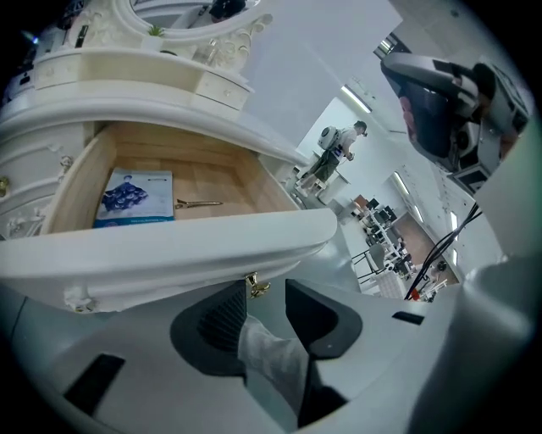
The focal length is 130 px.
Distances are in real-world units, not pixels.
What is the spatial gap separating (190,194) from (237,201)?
94mm

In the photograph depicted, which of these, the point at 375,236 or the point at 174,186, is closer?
the point at 174,186

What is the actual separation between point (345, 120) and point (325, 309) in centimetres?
407.9

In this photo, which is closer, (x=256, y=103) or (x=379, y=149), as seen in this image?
(x=256, y=103)

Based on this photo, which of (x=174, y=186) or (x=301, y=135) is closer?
(x=174, y=186)

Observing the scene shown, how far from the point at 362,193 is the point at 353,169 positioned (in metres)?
0.925

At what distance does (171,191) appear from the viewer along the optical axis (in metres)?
0.182

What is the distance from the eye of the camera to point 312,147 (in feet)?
10.197

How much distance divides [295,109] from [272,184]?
2.149 feet

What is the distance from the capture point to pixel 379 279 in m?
1.609

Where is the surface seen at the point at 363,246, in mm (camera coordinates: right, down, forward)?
(2913, 928, 3408)

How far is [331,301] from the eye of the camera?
64 millimetres

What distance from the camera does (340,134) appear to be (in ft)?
5.352

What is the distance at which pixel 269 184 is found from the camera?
0.829ft

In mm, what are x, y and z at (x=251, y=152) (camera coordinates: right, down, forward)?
(-47, -158, 293)

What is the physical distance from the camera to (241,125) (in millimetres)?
173

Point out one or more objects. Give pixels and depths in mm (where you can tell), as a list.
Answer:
- thin gold clip (199, 203): 202 mm
- blue booklet (136, 196)

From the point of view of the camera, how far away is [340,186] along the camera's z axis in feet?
8.755
